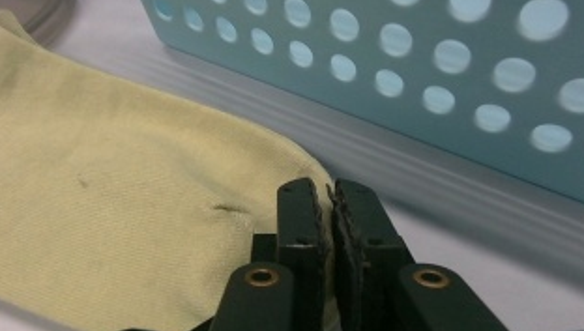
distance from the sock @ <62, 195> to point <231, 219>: 0.049 meters
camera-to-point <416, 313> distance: 0.060 meters
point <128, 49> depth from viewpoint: 0.176 meters
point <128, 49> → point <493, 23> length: 0.143 meters
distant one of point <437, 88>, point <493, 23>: point <437, 88>
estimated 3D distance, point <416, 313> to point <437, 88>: 0.072 meters
